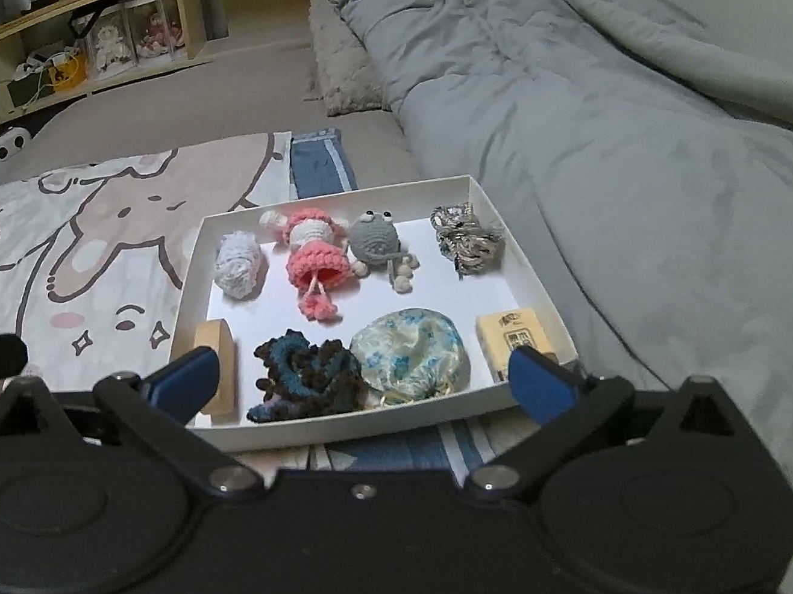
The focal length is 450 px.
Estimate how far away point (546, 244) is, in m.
0.40
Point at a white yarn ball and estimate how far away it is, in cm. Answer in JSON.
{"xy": [238, 259], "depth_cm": 43.9}
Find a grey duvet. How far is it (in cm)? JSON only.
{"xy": [664, 173], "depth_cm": 33.5}
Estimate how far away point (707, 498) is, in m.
0.04
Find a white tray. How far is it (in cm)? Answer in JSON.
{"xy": [259, 319], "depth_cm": 42.5}
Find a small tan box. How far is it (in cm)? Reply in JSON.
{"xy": [507, 330], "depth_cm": 35.5}
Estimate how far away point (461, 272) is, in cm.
44.8
